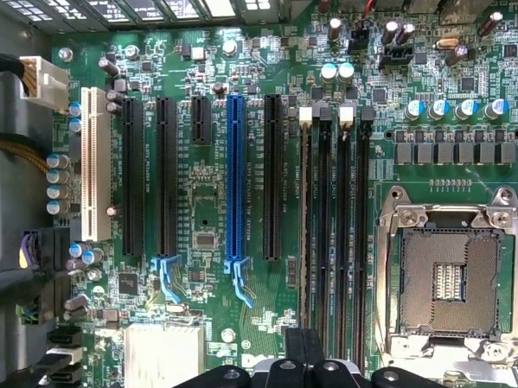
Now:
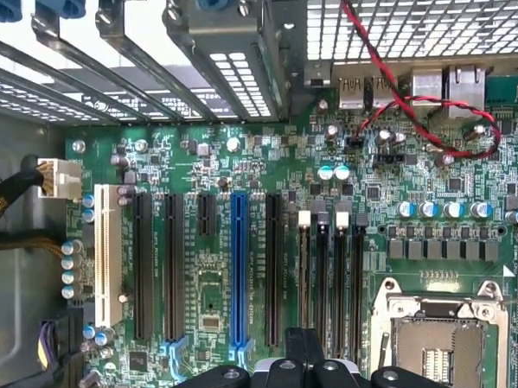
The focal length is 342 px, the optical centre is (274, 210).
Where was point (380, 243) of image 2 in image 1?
[387, 149]
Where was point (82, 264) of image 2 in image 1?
[69, 181]
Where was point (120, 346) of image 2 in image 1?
[109, 267]
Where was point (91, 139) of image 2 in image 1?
[79, 47]
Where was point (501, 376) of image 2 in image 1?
[517, 291]
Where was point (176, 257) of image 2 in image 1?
[169, 168]
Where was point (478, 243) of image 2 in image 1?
[493, 146]
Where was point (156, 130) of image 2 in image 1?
[147, 36]
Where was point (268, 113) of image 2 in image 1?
[267, 5]
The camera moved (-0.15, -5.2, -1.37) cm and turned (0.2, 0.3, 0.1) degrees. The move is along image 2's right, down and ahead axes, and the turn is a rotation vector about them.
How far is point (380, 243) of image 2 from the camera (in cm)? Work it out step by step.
Match in image 1: (387, 149)
Lens distortion: small
Corrected for the turn = (387, 149) rotated by (-0.2, -0.3, -0.1) degrees = (385, 150)
Shift in y = 150 - 243 = -93 px
Pixels from centre = 150 - 210 = -60 px
Depth = (focal length * move down - pixels from centre * move ahead) / shift = (342 * (-5.2) - (-60) * (-1.37)) / (-93) = (-1778.4 - 82.2) / (-93) = -1860.6 / (-93) = 20.0 cm
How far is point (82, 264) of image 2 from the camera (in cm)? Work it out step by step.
Match in image 1: (69, 181)
Lens distortion: small
Corrected for the turn = (69, 181) rotated by (-0.2, -0.3, -0.1) degrees = (67, 182)
Shift in y = 182 - 264 = -82 px
Pixels from centre = 182 - 210 = -28 px
Depth = (focal length * move down - pixels from centre * move ahead) / shift = (342 * (-5.2) - (-28) * (-1.37)) / (-82) = (-1778.4 - 38.36) / (-82) = -1816.76 / (-82) = 22.2 cm
